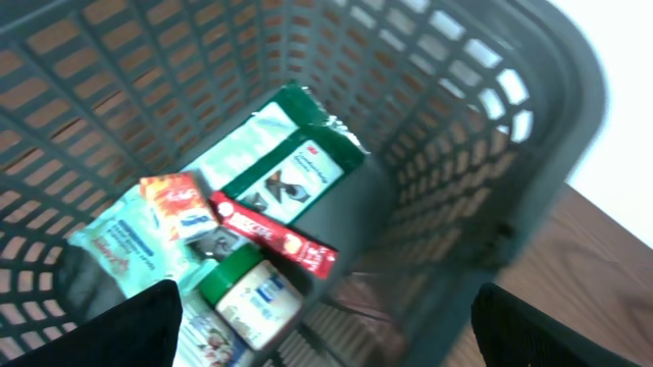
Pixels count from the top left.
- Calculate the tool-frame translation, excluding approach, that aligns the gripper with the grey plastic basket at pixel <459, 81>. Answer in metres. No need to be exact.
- 0.11 m to the right / 0.03 m up.
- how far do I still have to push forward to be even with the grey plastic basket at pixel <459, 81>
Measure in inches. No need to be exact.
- 8 in.
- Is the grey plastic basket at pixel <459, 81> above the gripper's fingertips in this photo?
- Yes.
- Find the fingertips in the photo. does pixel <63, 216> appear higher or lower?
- Higher.
